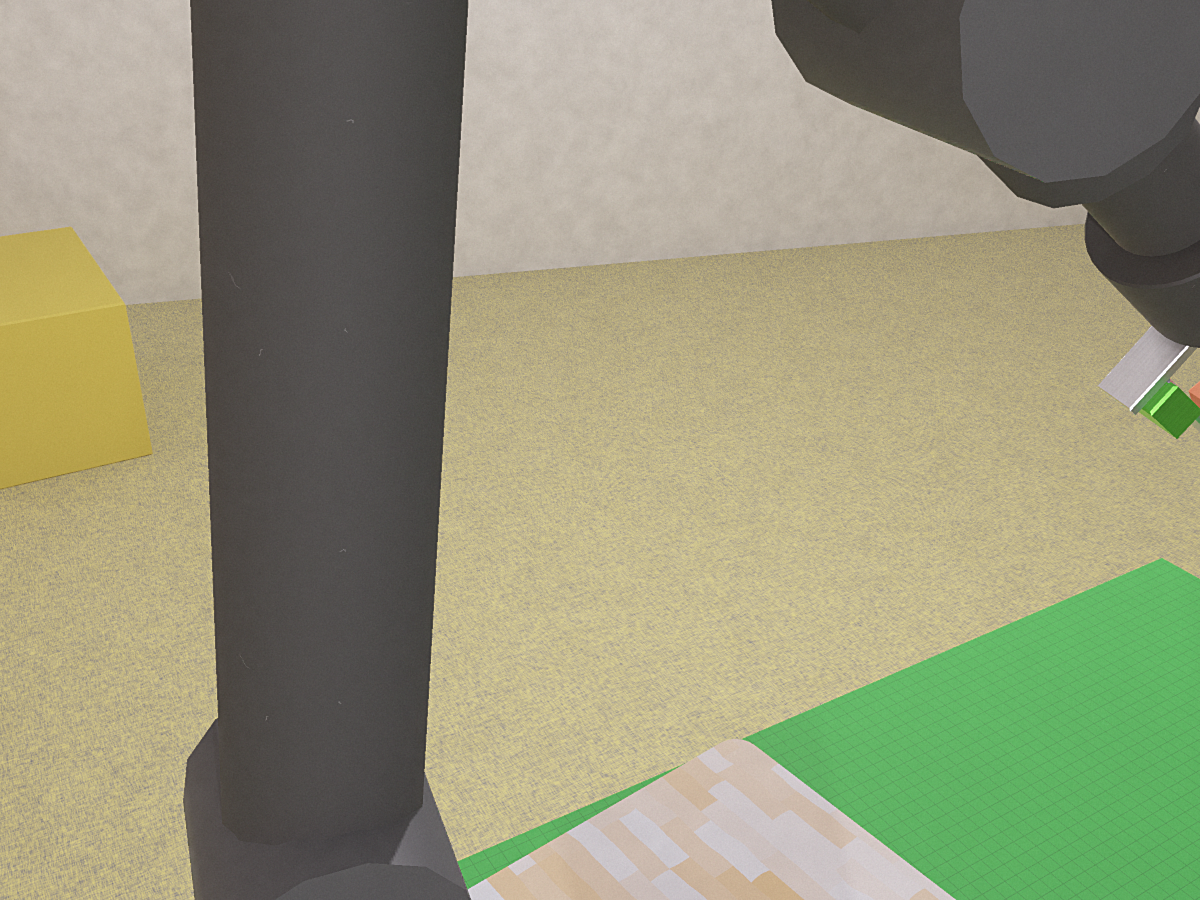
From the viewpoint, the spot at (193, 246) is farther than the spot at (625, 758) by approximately one hundred fifty-five centimetres.
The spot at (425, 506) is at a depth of thirty-six centimetres.
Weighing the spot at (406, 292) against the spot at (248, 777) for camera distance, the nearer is the spot at (406, 292).
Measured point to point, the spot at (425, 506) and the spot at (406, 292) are seven centimetres apart.
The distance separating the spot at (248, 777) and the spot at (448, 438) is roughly two hundred thirty-three centimetres.
